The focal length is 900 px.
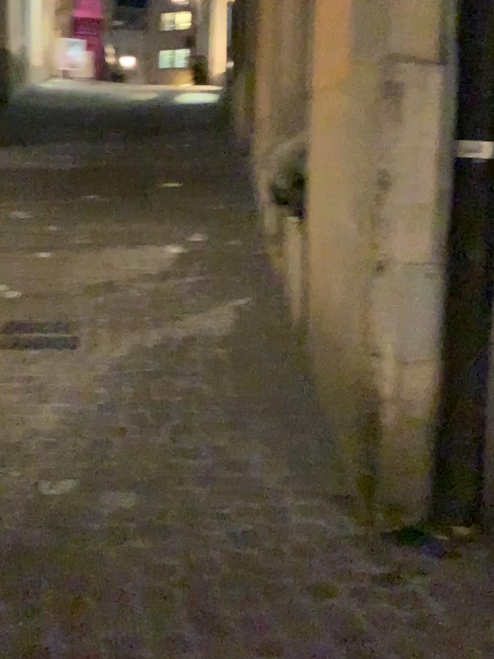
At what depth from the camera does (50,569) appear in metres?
2.47

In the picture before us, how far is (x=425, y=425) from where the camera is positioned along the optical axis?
2.76 m

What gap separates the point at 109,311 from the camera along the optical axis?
4.72 metres

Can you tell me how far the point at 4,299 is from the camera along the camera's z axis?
4.90 m

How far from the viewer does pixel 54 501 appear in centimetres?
283

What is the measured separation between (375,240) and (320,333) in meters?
0.86

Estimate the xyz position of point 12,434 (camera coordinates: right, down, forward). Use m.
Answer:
(-0.84, 0.37, 3.30)

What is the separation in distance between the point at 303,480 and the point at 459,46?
4.91 ft

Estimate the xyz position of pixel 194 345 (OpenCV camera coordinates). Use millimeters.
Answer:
(-249, 75, 4253)

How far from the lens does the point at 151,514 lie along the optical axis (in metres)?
2.79

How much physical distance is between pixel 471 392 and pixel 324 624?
0.84 metres

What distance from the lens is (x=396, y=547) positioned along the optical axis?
105 inches

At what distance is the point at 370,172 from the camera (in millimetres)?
2611

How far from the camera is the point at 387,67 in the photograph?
2.59m

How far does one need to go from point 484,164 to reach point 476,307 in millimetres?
424

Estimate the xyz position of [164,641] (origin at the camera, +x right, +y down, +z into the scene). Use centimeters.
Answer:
(-19, 73, 218)
